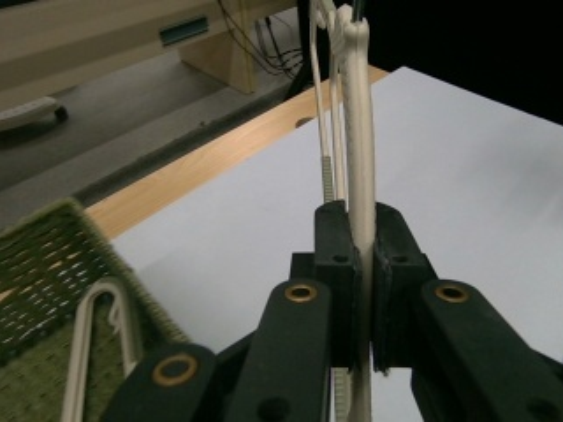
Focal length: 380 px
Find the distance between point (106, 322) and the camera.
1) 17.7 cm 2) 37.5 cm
2)
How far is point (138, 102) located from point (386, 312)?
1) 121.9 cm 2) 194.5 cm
2)
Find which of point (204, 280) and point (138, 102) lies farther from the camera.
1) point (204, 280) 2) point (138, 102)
2)
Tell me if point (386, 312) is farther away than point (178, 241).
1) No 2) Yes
1)
